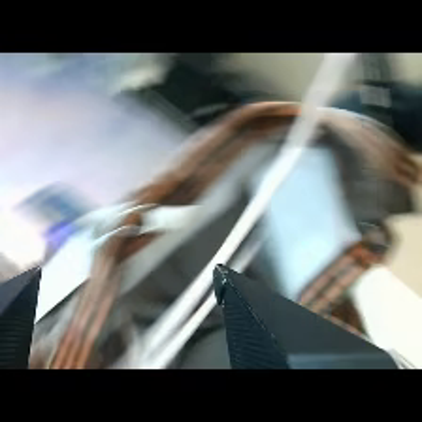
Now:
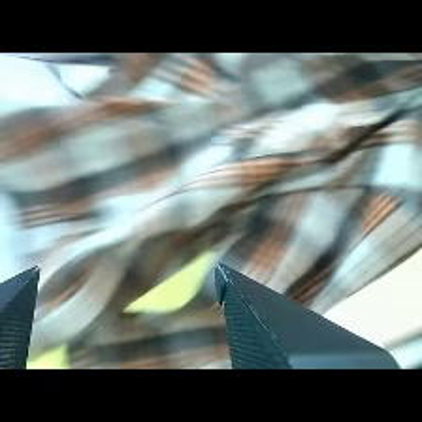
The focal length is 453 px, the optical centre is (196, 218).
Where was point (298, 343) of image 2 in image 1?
on the gripper
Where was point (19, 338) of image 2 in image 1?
on the gripper
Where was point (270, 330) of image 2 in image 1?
on the gripper
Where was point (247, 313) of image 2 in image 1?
on the gripper
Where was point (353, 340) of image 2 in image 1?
on the gripper
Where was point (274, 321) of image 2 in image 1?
on the gripper
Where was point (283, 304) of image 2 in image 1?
on the gripper
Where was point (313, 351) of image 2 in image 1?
on the gripper
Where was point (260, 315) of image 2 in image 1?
on the gripper
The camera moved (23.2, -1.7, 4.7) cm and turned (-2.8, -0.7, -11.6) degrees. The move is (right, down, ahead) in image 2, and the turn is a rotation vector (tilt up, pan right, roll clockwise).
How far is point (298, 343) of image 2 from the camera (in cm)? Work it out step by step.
Match in image 1: it moves with the camera, so can't triangulate
Depth by eye ≈ 10.5 cm
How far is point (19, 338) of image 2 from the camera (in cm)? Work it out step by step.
Match in image 1: it moves with the camera, so can't triangulate
Depth by eye ≈ 14.0 cm
